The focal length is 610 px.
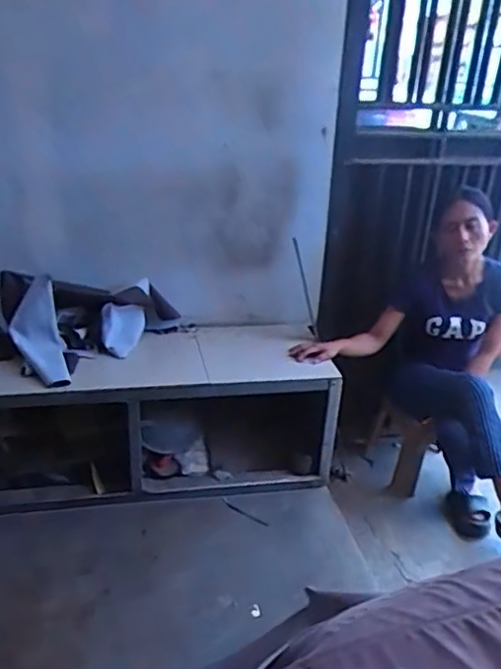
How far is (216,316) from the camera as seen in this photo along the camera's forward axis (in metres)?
2.048

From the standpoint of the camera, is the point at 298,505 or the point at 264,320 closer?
the point at 298,505

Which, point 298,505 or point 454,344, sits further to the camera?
point 454,344

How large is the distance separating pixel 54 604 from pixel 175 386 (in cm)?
62.7

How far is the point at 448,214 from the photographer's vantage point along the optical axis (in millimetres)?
1976

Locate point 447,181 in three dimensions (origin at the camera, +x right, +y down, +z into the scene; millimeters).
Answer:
(616, -475, 1993)

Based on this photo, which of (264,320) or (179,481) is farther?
(264,320)

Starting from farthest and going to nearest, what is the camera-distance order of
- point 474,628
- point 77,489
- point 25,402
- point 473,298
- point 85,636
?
point 473,298 > point 77,489 > point 25,402 > point 85,636 > point 474,628

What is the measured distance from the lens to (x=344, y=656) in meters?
0.552

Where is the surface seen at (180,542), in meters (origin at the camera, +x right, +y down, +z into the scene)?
(-0.188, 0.560, 1.600)

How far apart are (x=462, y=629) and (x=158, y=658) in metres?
0.950

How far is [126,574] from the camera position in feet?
4.957

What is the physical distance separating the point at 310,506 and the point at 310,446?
180 mm

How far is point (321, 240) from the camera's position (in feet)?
6.546

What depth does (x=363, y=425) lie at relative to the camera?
7.451 ft

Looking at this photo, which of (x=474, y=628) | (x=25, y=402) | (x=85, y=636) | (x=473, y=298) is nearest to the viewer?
(x=474, y=628)

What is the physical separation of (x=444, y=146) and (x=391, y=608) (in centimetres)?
163.9

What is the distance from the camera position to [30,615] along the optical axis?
4.569ft

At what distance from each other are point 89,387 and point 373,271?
0.982 metres

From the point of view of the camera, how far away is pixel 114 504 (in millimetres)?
1748

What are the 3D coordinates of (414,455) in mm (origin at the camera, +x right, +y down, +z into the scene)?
(597, 442, 2211)

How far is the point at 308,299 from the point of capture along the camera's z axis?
202.2cm

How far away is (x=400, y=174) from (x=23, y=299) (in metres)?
1.195
